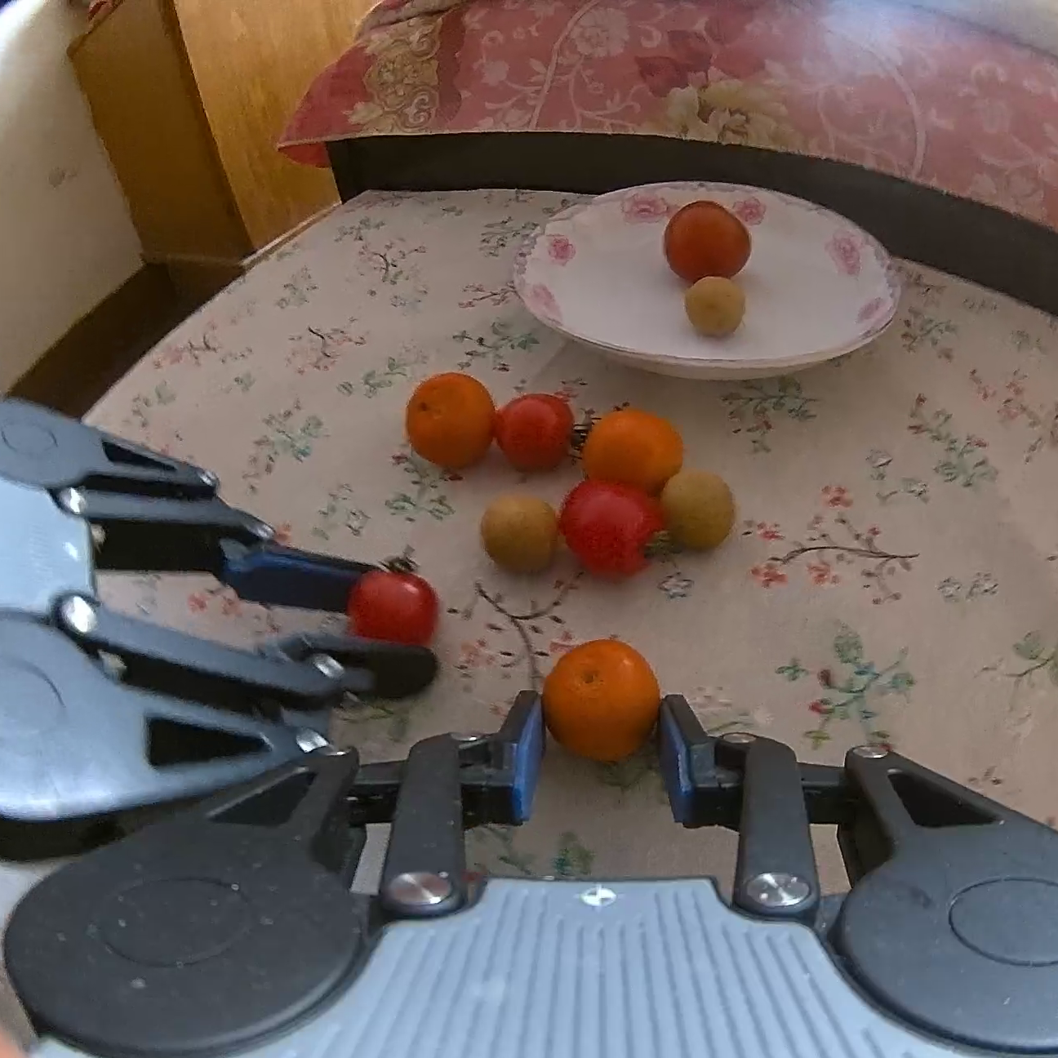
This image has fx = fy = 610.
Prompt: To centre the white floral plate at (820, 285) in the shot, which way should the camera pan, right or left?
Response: Right.

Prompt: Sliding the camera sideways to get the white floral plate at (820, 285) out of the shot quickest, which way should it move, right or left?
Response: Left.

